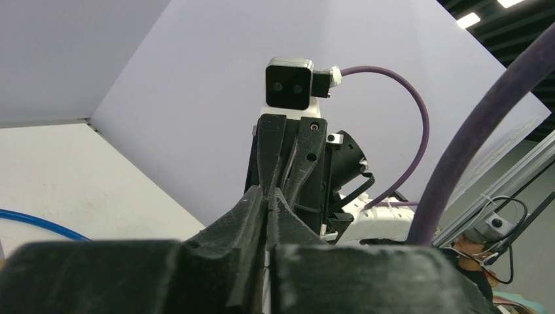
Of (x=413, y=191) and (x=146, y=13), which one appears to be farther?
(x=413, y=191)

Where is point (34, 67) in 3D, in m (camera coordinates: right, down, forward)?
(-0.522, -0.202, 0.605)

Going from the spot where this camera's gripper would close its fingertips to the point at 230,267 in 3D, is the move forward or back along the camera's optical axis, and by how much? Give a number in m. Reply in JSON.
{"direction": "back", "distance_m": 0.102}

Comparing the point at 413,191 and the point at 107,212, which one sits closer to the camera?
the point at 107,212

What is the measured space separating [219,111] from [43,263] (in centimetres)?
84.3

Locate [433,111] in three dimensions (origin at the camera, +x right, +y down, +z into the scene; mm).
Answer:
(468, -145, 834)

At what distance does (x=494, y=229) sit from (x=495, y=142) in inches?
11.24

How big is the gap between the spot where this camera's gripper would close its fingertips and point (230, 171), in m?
0.738

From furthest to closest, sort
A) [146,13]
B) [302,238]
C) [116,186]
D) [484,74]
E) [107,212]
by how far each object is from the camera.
[484,74] → [146,13] → [116,186] → [107,212] → [302,238]

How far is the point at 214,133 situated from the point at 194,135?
0.212 ft

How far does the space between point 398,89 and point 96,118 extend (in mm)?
940

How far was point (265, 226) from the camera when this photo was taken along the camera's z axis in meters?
0.097

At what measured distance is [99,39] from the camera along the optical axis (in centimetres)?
69.4

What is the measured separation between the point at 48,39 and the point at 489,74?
1.110 metres

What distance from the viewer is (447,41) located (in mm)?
799

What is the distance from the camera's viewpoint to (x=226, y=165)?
34.35 inches

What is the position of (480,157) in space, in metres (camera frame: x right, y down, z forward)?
(0.635, -0.008, 0.871)

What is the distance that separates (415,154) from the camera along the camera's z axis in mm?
857

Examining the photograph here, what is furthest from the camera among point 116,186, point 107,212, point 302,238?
point 116,186

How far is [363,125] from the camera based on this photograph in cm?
85.0

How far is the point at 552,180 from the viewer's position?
253.4cm

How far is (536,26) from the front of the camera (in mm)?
2341

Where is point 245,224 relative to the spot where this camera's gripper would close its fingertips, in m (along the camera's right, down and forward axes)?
(-0.005, 0.004, -0.058)

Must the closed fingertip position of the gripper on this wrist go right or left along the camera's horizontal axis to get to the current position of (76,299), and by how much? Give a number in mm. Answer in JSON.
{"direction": "left", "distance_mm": 17}

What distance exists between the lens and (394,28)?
0.801 meters

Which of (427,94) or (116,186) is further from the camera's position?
(427,94)

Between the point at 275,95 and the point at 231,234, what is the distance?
0.200 metres
